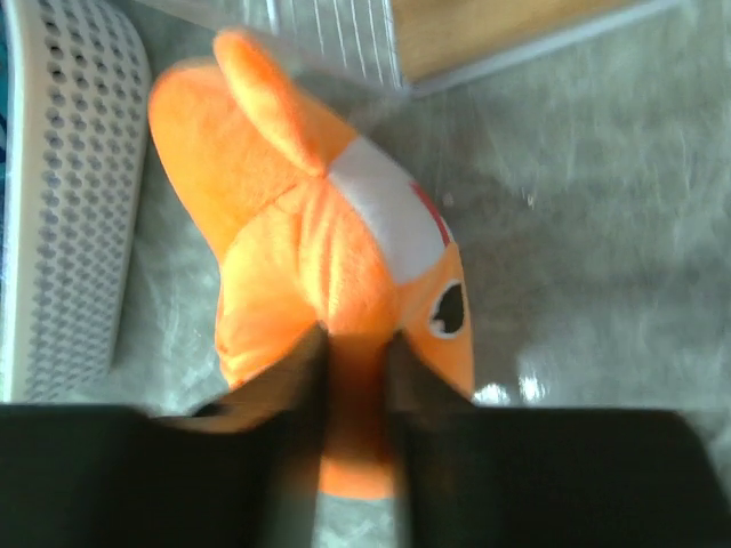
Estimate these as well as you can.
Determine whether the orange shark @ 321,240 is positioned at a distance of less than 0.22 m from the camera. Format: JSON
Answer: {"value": true}
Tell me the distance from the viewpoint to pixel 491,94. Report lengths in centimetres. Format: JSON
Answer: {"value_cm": 18.1}
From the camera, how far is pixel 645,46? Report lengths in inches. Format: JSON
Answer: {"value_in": 6.0}
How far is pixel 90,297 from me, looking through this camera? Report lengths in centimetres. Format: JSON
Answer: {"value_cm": 31.5}
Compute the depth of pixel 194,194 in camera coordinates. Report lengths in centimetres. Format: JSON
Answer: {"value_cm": 16.8}
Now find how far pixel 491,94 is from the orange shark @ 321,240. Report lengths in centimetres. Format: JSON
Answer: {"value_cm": 10.2}
